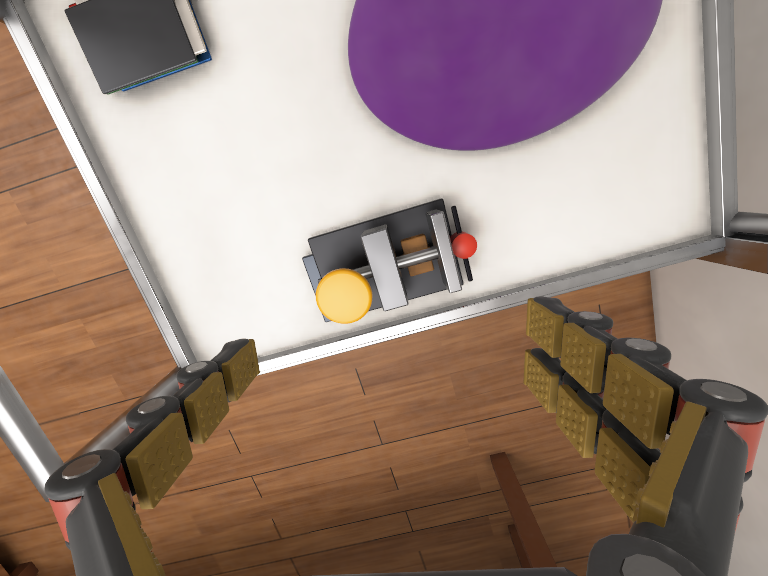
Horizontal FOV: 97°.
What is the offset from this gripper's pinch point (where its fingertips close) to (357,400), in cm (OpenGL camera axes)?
(-11.6, -45.2, -129.8)

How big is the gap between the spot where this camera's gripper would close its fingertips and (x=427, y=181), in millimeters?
290

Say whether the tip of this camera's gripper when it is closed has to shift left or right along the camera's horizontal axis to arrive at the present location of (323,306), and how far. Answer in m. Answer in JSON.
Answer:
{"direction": "left", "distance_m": 0.067}

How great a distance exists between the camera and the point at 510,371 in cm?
142.0

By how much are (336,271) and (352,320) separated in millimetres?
55

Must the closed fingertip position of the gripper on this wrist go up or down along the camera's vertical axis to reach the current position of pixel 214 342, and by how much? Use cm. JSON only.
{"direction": "down", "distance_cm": 4.4}

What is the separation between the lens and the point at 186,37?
0.349 meters

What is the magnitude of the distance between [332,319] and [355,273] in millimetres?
56

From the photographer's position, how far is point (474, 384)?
56.61 inches

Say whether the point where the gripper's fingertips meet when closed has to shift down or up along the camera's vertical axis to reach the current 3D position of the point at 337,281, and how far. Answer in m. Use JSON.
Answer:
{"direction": "up", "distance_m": 0.036}

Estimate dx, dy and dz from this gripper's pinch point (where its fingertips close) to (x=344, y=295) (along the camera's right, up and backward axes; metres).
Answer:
(-0.044, 0.022, -0.191)

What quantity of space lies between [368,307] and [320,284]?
0.182ft

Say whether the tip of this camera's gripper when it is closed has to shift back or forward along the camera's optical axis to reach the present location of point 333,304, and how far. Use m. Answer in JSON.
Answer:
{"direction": "forward", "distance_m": 0.194}

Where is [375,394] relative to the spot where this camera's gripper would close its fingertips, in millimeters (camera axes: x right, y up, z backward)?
(-39, -424, -1289)

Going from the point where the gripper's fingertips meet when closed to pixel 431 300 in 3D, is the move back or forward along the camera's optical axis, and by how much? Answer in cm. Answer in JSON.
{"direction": "forward", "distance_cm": 28.0}

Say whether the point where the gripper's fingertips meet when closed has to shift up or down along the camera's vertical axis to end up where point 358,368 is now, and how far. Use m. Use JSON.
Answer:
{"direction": "down", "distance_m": 0.305}

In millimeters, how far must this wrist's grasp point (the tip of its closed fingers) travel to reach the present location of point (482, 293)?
304

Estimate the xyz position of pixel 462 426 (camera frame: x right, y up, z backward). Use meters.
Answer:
(0.343, -0.605, -1.493)

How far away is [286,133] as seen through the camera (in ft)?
1.292

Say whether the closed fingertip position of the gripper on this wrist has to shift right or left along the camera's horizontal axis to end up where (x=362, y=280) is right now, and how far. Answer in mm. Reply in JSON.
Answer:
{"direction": "left", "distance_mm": 25}
